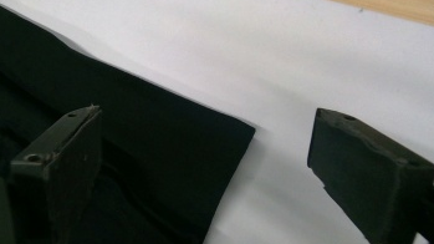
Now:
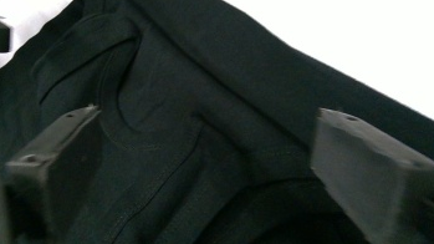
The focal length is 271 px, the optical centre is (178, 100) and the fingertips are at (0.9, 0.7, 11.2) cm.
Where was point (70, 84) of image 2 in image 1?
out of view
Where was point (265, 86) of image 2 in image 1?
[71, 94]
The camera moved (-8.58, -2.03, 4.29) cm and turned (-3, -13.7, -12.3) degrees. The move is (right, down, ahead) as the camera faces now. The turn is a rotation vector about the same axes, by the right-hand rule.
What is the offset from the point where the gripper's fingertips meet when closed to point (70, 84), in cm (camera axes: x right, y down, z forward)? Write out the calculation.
Same point in image 1: out of view, so can't triangulate
Depth ≈ 22.9 cm
Right of the camera = (x - centre x) × depth / focal length = (70 - 178) × 22.9 / 271 = -9.1 cm
Down from the camera = (y - centre y) × depth / focal length = (84 - 100) × 22.9 / 271 = -1.4 cm
Offset = (right, down, depth) - fingertips = (-9.1, -1.4, 22.9) - (0.9, 0.7, 11.2) = (-10.0, -2.1, 11.7) cm
Would closing now pinch that exact spot? no
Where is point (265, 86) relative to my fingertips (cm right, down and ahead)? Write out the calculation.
Same point in image 1: (71, 94)
Lens distortion: small
Without the rotation = (71, 94) rotated by (3, 13.7, 12.3) degrees = (145, 66)
Parallax in x = 145 - 265 = -120 px
Pixels from centre = 145 - 178 = -33 px
Depth = (focal length × move right - pixels from centre × move ahead) / parallax = (271 × (-8.58) - (-33) × 4.29) / (-120) = (-2325.18 - (-141.57)) / (-120) = -2183.61 / (-120) = 18.2 cm
Right of the camera = (x - centre x) × depth / focal length = (265 - 178) × 18.2 / 271 = 5.8 cm
Down from the camera = (y - centre y) × depth / focal length = (86 - 100) × 18.2 / 271 = -0.9 cm
Offset = (right, down, depth) - fingertips = (5.8, -0.9, 18.2) - (0.9, 0.7, 11.2) = (4.9, -1.6, 7.0) cm
Would closing now pinch that exact spot? no
